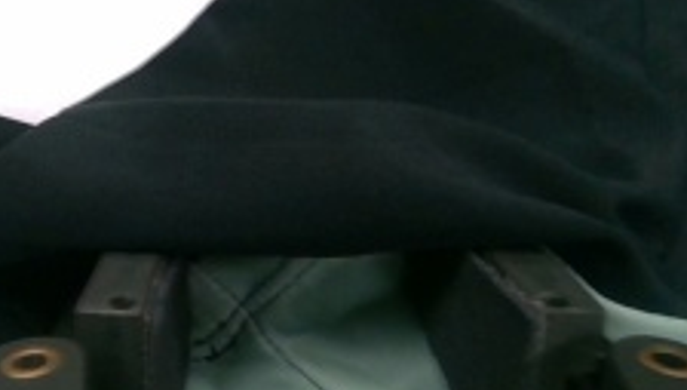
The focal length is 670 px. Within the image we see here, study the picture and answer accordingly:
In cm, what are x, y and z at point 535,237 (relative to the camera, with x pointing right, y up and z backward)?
(2.4, -0.6, -8.9)

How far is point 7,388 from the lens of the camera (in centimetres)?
5.7

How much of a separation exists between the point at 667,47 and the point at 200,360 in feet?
0.351

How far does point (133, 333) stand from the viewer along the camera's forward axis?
67 mm

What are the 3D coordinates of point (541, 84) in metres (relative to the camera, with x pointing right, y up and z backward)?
(0.034, 0.019, -0.124)

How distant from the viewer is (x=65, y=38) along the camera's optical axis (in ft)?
0.451

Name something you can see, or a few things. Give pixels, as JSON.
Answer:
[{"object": "black sleeve", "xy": [203, 167]}]

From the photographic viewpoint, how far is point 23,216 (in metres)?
0.081

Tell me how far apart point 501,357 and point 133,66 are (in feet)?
0.302

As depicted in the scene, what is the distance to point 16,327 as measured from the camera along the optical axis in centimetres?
8.6

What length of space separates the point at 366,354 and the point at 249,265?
20 mm

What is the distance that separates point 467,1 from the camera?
0.407ft

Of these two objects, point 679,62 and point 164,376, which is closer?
point 164,376

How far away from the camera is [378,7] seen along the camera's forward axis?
124 millimetres

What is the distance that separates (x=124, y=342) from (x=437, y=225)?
1.62 inches

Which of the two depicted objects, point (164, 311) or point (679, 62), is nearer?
point (164, 311)

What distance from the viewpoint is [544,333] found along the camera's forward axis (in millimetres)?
73

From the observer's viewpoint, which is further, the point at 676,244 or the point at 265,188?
the point at 676,244
